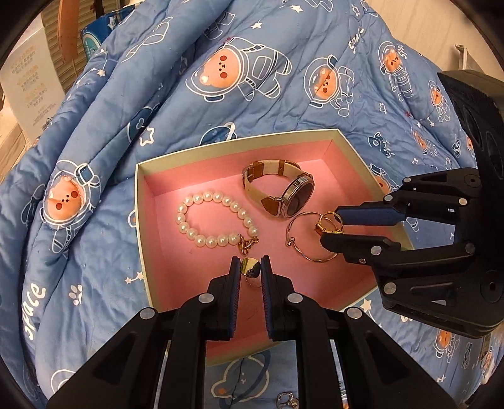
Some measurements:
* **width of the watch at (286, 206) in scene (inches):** 2.5
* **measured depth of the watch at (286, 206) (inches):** 6.0
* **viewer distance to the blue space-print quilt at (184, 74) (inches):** 6.8
